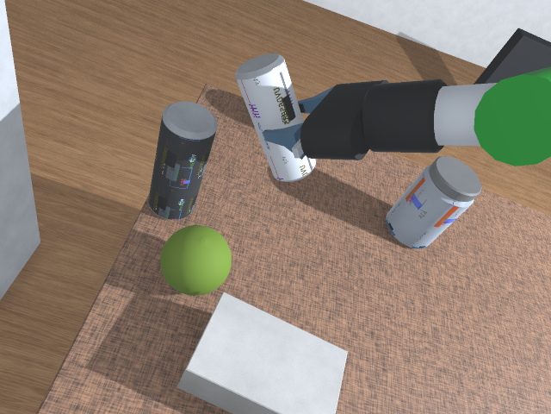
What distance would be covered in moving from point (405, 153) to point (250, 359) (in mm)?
1758

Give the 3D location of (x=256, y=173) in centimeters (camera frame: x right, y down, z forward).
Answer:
(-2.6, -4.6, 57.4)

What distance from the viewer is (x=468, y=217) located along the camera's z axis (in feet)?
2.203

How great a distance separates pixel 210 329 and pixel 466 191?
13.44 inches

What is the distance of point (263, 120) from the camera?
1.416 ft

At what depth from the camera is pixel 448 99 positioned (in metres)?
0.333

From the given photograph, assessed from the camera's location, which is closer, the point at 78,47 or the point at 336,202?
the point at 336,202

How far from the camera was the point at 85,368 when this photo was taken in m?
0.354

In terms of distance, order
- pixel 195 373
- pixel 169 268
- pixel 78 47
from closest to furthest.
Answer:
pixel 195 373 < pixel 169 268 < pixel 78 47

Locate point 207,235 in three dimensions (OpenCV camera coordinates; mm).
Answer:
(-65, 27, 398)

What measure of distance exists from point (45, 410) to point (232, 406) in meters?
0.148

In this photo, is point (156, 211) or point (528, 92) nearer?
point (528, 92)

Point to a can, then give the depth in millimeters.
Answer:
[181,159], 403 millimeters

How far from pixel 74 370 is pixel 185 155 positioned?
8.29 inches

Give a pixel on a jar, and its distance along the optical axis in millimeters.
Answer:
(433, 202), 515 millimeters

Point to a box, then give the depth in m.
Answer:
(263, 364), 0.357 m

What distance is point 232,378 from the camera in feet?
1.119

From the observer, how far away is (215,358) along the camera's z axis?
347 millimetres

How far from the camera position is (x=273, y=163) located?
0.468 m

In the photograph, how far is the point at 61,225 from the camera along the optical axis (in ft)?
3.770

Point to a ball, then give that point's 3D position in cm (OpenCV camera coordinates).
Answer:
[195,260], at (-7.3, 4.9, 38.2)
